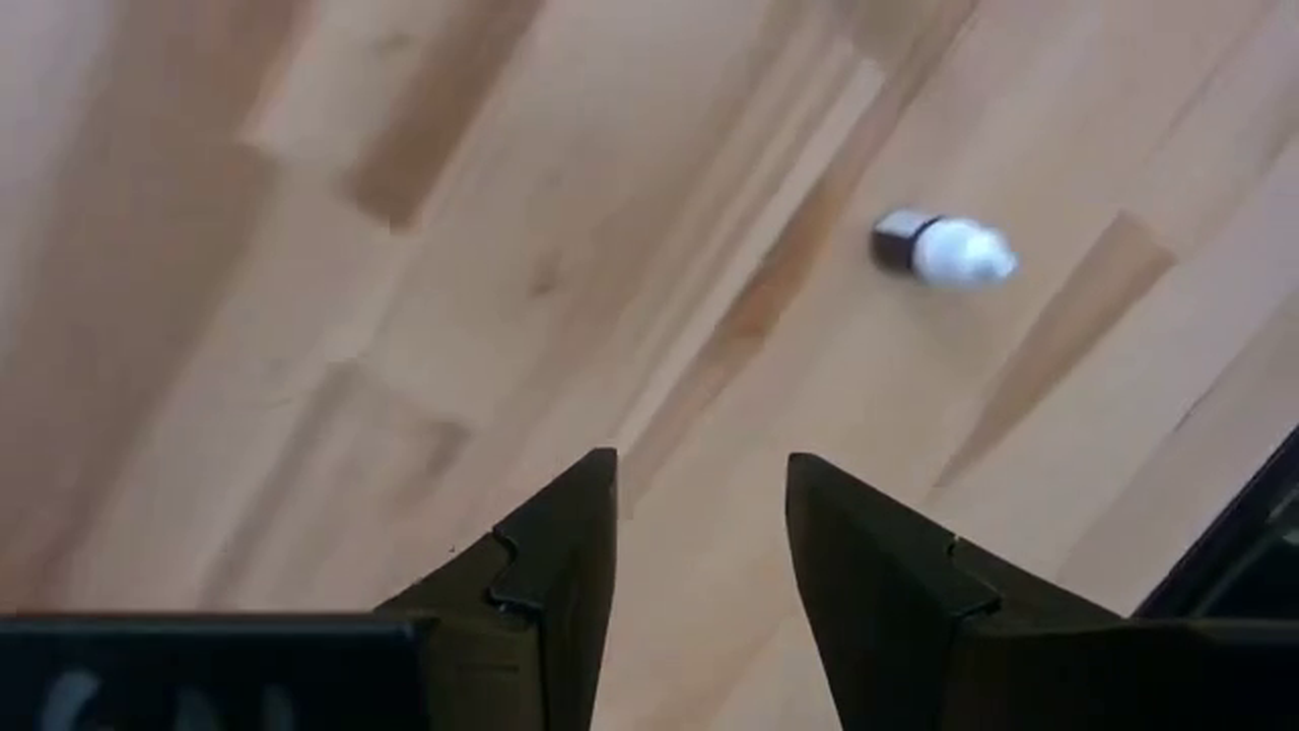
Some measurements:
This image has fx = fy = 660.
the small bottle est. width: 1.7 cm.
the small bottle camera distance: 16.8 cm.
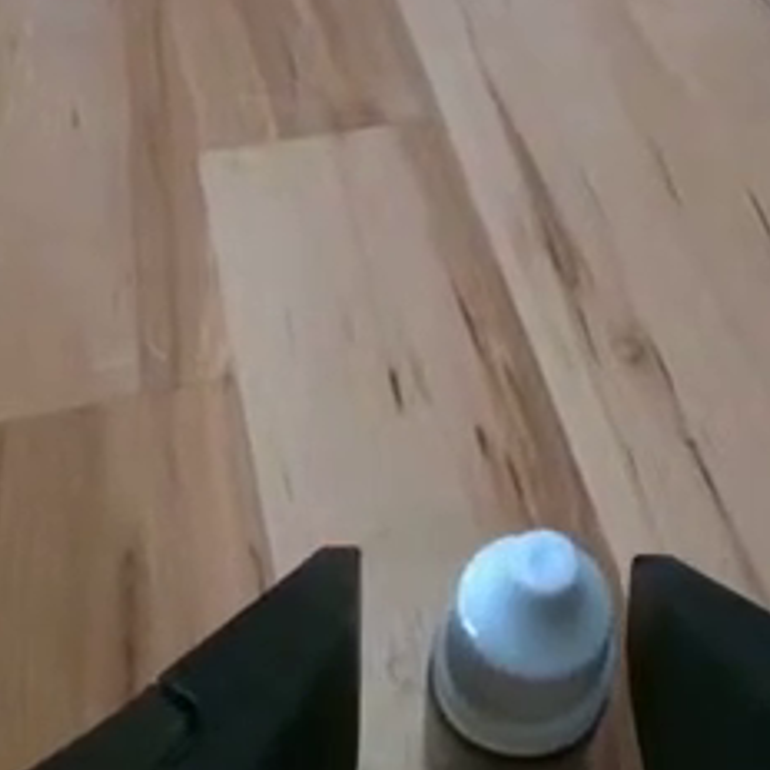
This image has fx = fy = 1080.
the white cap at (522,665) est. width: 1.5 cm.
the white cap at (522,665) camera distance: 9.2 cm.
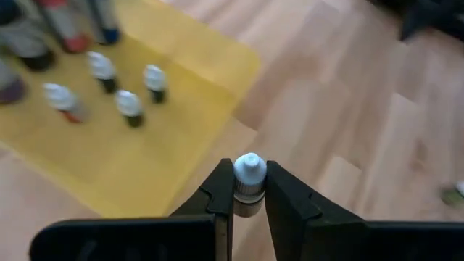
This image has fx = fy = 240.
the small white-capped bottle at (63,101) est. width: 1.9 cm.
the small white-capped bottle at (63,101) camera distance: 20.4 cm.
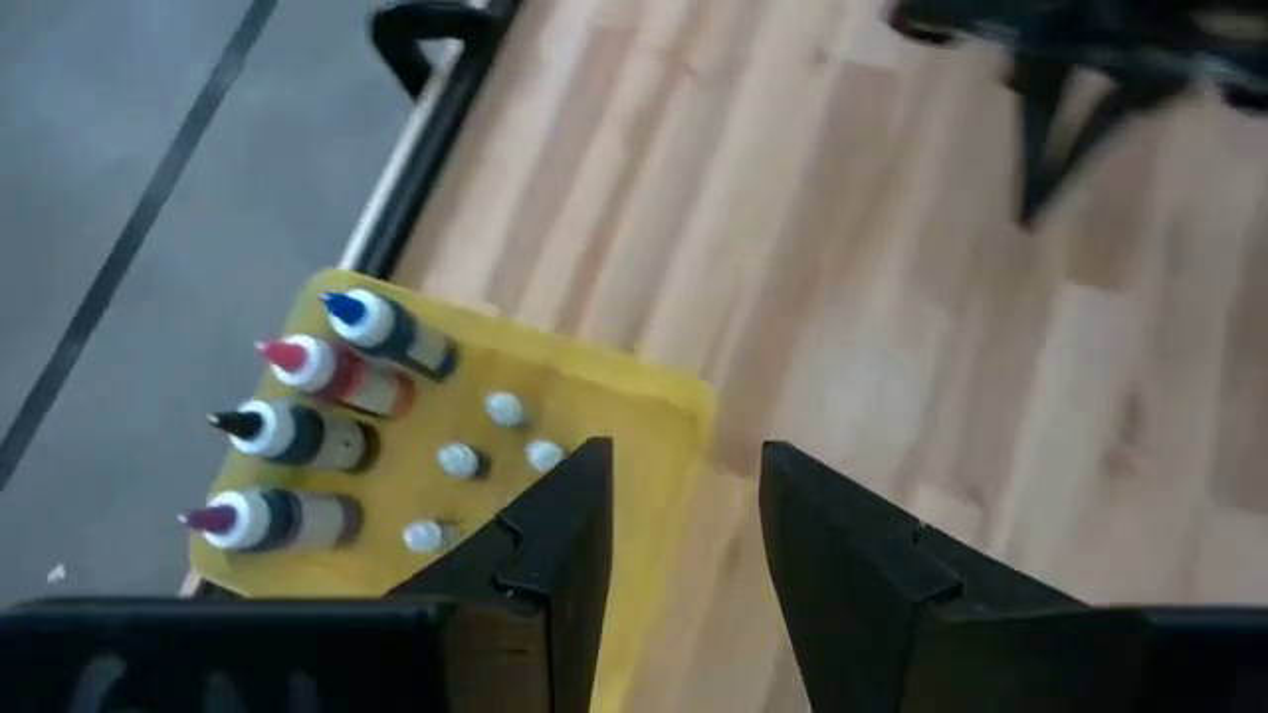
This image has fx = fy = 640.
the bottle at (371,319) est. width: 3.1 cm.
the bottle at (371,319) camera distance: 33.1 cm.
